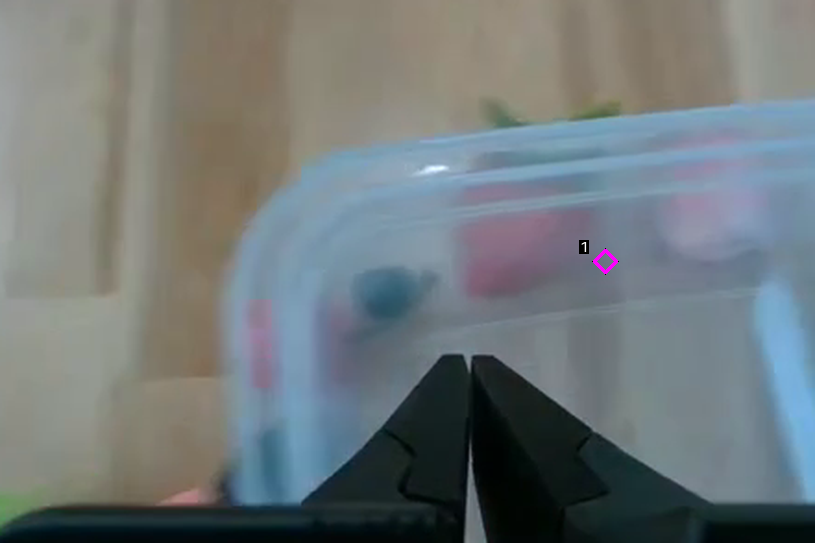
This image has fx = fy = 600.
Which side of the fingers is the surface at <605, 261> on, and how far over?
Right: 0.037 metres.

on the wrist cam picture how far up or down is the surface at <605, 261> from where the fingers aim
Up: 0.007 metres.

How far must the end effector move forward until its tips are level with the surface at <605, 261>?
About 0.053 metres.

